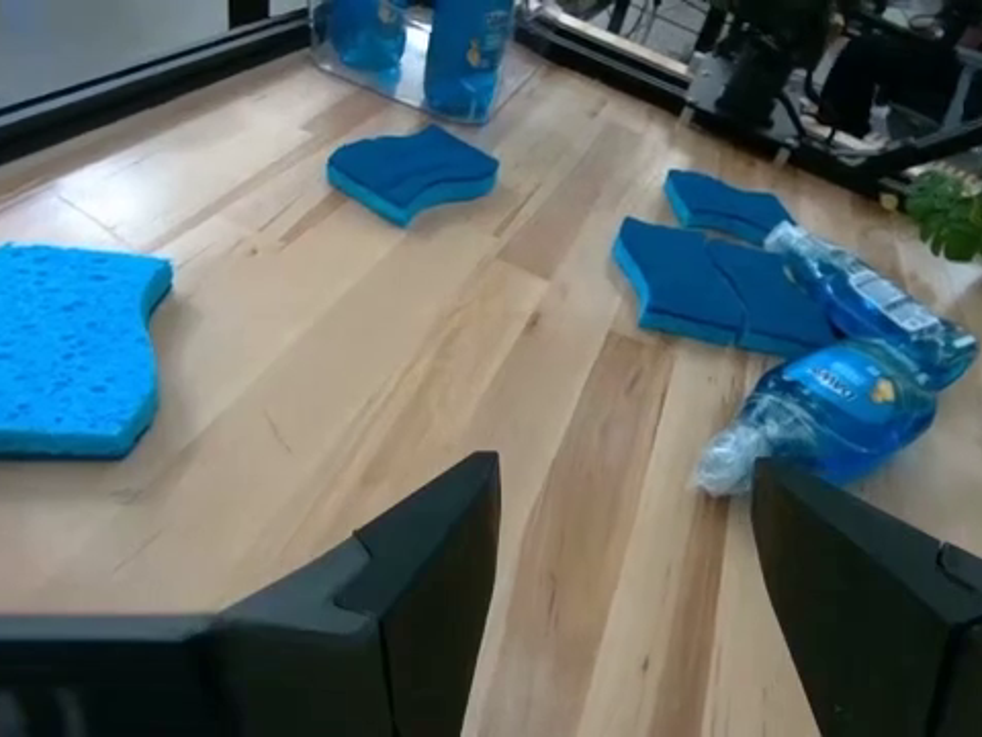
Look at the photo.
Input: How far do I shift left or right to line up with the bottle at column 872, row 310? A rough figure will do. Don't use digits.
Output: right by eighteen centimetres
Input: Sideways move to line up with the blue sponge at column 50, row 387, please. A rough figure will do. Don't use digits.
Output: left by twenty centimetres
Input: How far ahead of the fingertips, along the gripper's axis, is the blue sponge at column 50, row 387? A rough figure will do. Don't use digits.
Output: twelve centimetres
Input: please estimate depth for the bottle at column 872, row 310
A rough figure will do. Don't use digits.
Output: forty-four centimetres
